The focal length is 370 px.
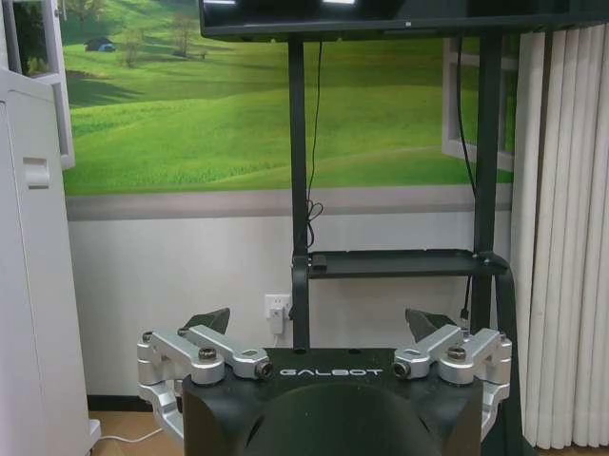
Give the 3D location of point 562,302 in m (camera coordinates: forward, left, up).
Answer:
(1.011, -0.724, -0.198)

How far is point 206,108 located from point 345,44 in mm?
463

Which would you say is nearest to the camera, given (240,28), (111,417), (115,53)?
(240,28)

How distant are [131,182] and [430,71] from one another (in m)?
0.990

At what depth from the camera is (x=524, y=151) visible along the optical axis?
99.2 cm

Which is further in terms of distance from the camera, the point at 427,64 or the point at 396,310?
the point at 396,310

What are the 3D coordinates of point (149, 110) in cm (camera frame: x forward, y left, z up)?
(116.5, 47.1, 37.9)

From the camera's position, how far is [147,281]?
1.252 m

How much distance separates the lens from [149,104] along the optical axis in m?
1.162

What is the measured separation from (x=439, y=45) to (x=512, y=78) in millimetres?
233

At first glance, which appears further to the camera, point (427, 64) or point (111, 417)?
point (111, 417)

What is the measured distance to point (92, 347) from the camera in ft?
4.276

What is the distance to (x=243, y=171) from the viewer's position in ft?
3.848

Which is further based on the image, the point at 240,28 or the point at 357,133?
the point at 357,133

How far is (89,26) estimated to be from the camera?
3.738 ft

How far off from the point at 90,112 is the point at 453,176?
115.6cm

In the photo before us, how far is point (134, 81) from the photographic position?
115.5 cm

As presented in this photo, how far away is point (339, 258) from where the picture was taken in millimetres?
1033

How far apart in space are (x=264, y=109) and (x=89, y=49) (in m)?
0.578

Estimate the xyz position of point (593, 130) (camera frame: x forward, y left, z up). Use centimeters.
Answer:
(95.6, -76.3, 26.1)

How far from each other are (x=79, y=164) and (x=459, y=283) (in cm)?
128.4

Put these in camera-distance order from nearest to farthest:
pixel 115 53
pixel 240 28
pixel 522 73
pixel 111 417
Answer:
pixel 240 28, pixel 522 73, pixel 115 53, pixel 111 417

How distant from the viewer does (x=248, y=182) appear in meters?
1.177
